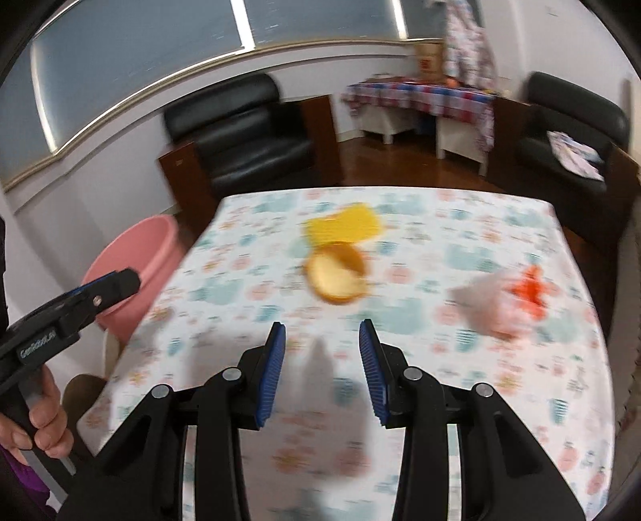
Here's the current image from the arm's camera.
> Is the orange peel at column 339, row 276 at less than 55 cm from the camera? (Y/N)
Y
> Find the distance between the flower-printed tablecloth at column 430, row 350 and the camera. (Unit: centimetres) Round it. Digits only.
17
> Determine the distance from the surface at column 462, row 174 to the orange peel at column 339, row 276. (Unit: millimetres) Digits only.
1518
